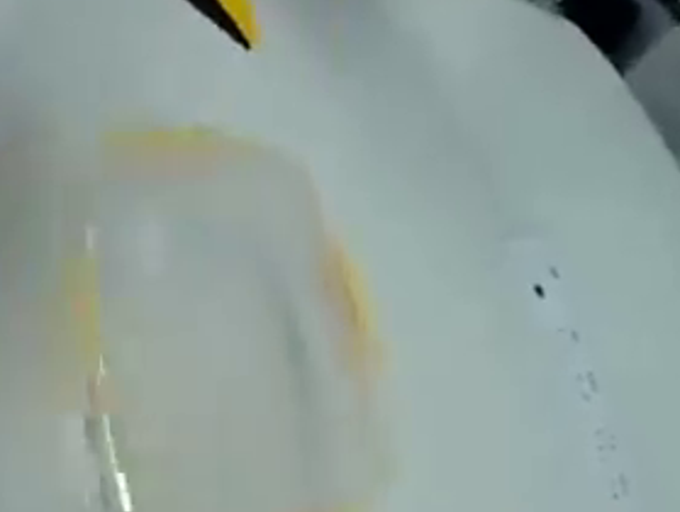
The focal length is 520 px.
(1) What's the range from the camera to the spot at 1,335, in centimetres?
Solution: It's about 20.6cm away.
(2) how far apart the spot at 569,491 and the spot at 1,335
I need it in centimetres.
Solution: Just about 36.6cm.
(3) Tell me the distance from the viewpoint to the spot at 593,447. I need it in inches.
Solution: It's roughly 13.4in from the lens.
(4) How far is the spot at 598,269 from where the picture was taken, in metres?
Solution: I'd estimate 0.453m.
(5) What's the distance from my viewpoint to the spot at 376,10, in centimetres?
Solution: Approximately 52.6cm.
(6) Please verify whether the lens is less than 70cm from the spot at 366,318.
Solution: yep
